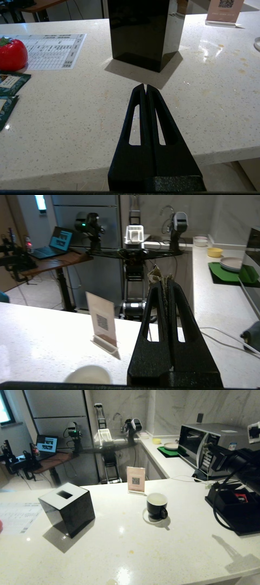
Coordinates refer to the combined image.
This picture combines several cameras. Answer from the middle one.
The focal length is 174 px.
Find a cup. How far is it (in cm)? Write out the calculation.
Position in the image: (88, 375)
Endpoints: (70, 373), (110, 374)
Apparent span = √((110 − 70)² + (374 − 373)²) = 40 px
Physical span ≈ 7.7 cm
Distance from the camera = focal length × physical span ÷ apparent span = 174 × 7.7 ÷ 40 = 33.5 cm
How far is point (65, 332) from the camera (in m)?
0.567
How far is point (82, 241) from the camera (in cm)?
154.1
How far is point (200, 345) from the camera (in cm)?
7.7
